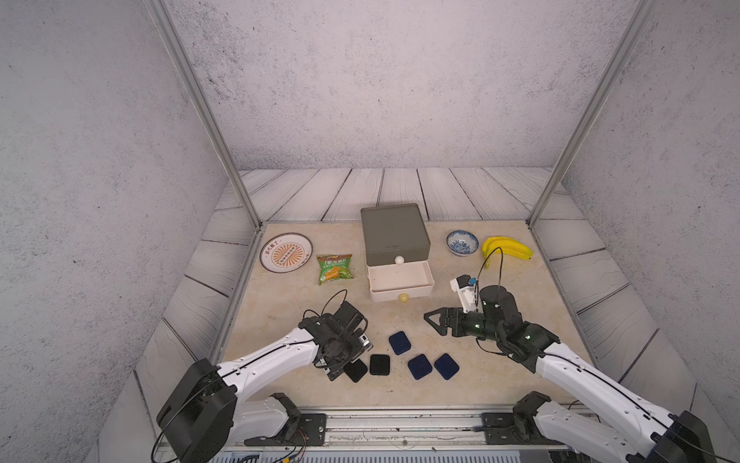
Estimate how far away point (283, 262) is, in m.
1.104
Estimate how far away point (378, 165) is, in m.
1.071
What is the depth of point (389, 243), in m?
0.884
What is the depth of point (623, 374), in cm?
82.0
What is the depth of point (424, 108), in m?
0.916
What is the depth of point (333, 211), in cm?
123.7
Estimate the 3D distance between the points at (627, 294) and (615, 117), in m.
0.501
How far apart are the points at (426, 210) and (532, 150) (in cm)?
44.0
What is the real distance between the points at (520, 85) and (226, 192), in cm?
103.5
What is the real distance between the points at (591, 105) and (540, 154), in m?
0.197
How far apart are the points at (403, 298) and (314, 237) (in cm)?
48.9
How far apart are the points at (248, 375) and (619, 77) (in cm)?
116.4
